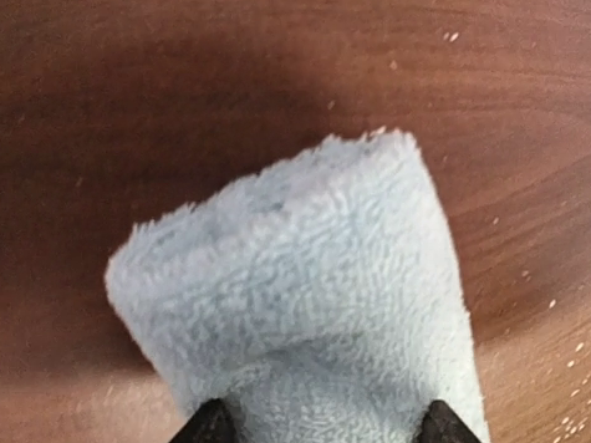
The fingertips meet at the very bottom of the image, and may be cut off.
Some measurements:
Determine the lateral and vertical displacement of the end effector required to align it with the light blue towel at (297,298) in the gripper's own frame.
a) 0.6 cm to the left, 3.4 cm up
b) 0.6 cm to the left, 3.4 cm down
a
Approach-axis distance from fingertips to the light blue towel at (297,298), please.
0.7 cm.
